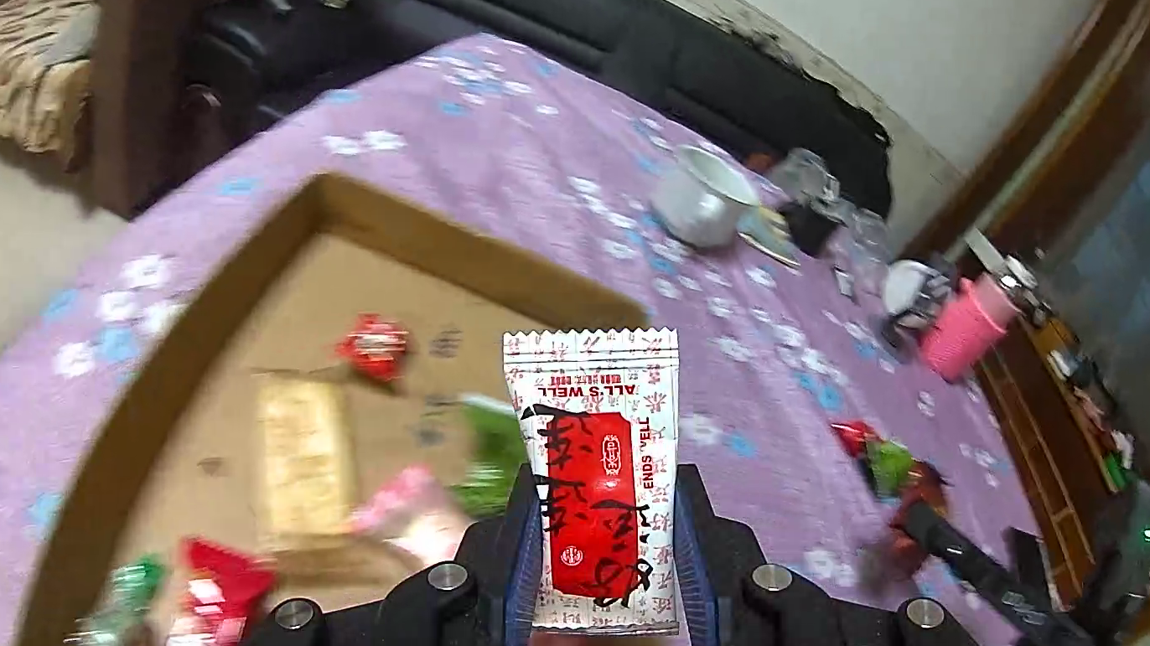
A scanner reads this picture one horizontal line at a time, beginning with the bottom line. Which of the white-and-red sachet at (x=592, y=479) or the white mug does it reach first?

the white-and-red sachet

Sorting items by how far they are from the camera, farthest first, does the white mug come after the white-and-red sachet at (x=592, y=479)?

no

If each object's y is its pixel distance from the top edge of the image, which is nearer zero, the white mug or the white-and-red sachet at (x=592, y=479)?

the white mug

